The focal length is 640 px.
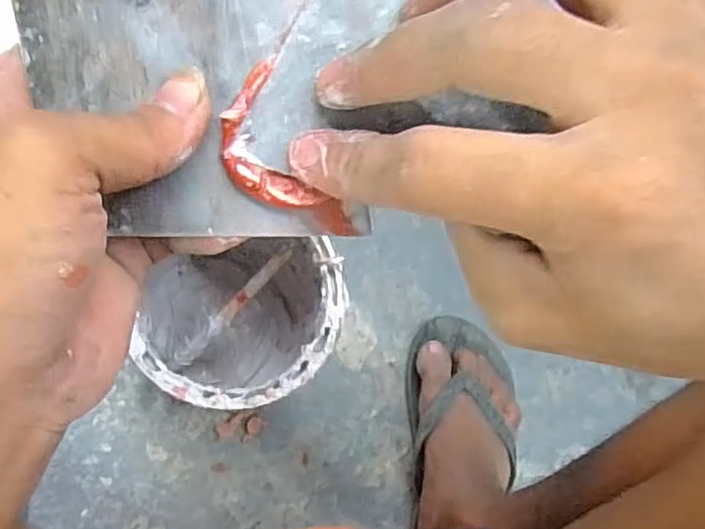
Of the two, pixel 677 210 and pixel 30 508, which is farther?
pixel 30 508

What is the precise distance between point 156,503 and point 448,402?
30.3 cm

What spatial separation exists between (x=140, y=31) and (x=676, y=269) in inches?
6.26

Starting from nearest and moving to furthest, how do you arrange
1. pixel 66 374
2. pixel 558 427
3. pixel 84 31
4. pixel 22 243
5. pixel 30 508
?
pixel 22 243 → pixel 66 374 → pixel 84 31 → pixel 30 508 → pixel 558 427

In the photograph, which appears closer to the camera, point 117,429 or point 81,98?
point 81,98

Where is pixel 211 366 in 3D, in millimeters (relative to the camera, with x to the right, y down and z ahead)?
(-143, 103, 627)

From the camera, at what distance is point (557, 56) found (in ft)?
0.498

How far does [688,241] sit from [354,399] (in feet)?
1.779

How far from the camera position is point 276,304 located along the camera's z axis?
0.644 metres

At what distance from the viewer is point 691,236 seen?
0.153 metres

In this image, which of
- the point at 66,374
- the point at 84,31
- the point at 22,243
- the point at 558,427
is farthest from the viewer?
the point at 558,427

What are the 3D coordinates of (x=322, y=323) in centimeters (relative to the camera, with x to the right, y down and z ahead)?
(-2.3, 4.3, 45.8)

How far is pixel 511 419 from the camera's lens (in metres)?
0.669

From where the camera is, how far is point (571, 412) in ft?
2.306

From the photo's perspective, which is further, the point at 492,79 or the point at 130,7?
the point at 130,7

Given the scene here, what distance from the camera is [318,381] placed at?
656 millimetres

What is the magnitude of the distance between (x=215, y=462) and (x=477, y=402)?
26.5cm

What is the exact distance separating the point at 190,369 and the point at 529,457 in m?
0.360

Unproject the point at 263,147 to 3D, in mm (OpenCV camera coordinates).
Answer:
(-28, -36, 199)

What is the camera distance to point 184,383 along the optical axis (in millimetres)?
425

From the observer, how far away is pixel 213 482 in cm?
61.5

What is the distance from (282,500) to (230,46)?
20.69 inches

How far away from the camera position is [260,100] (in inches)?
7.82
